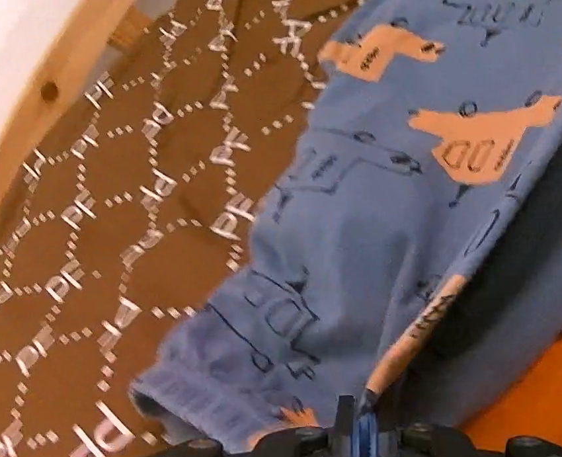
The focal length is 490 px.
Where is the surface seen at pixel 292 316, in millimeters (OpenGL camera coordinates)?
(5, -42, -232)

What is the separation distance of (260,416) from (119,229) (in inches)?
9.32

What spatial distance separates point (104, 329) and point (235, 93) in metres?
0.22

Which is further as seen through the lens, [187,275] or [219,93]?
[219,93]

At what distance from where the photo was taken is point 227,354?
0.754 ft

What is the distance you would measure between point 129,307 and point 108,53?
33.6cm

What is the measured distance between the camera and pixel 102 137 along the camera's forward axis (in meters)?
0.45

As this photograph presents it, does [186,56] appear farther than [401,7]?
Yes

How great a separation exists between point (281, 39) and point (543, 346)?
0.31 metres

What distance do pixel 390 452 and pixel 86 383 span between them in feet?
0.72

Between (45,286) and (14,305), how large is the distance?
34 millimetres

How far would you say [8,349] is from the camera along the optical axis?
0.32 metres

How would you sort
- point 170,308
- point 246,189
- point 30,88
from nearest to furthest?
point 170,308 < point 246,189 < point 30,88

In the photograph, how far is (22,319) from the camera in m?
0.34

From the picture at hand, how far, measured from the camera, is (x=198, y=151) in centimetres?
39.8

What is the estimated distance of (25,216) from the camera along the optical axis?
43.7 centimetres

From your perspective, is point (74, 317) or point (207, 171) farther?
point (207, 171)

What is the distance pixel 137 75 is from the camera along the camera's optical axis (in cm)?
48.9

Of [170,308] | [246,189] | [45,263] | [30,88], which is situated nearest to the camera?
[170,308]

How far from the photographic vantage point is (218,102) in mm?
412

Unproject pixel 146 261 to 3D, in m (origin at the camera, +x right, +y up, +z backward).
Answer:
(-0.093, -0.021, -0.330)

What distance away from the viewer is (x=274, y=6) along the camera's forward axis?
1.362 ft

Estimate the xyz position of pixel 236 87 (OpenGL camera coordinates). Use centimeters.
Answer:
(-4.0, 11.9, -40.6)
